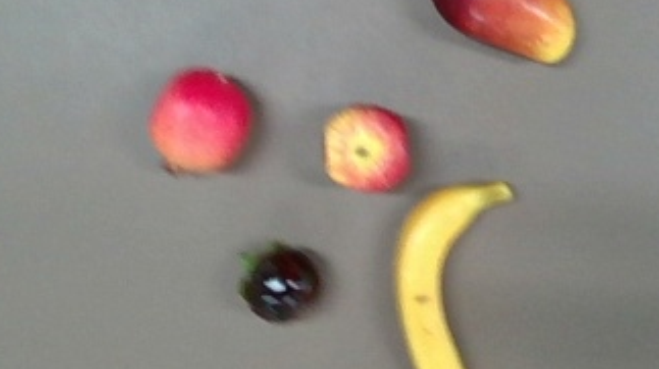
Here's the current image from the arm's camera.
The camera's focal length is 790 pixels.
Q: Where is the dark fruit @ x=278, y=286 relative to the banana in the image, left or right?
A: left
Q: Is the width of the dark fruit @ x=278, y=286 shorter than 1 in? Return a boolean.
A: false
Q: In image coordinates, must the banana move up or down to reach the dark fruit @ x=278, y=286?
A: down
